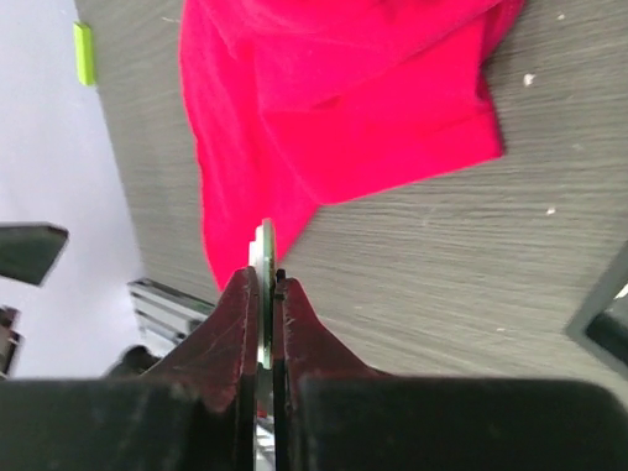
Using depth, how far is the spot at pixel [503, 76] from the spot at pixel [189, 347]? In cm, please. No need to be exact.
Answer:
22
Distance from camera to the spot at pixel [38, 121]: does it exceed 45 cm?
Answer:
yes
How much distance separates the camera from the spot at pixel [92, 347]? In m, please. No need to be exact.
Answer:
0.78
